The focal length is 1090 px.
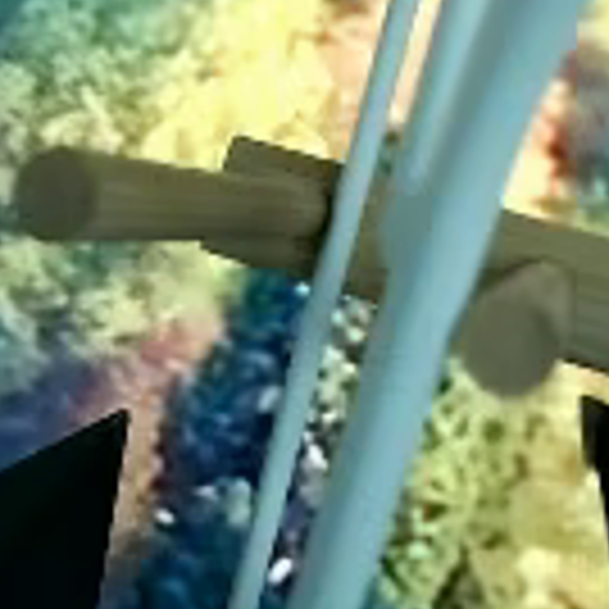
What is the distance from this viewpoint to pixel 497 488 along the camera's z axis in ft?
0.622

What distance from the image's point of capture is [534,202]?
0.614 ft

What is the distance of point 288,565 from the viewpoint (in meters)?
0.199

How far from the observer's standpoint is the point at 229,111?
0.202 meters

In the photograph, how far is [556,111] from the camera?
187mm

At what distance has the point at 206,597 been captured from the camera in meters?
0.203

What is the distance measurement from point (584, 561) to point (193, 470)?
7.2 cm

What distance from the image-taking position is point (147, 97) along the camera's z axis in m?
0.207

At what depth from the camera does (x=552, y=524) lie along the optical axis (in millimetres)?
187

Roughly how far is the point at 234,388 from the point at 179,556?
0.033m

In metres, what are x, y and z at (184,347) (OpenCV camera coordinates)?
(-0.022, 0.008, 0.205)

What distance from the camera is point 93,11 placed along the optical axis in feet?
0.687

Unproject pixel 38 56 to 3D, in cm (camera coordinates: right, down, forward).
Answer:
(-5.2, -4.8, 21.3)

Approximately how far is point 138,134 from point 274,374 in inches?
2.08

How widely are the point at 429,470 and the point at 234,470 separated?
0.036 meters

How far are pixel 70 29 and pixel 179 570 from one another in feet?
0.345

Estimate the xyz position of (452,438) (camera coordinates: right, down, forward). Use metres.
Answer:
(0.026, 0.024, 0.192)

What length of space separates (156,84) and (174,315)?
0.144ft
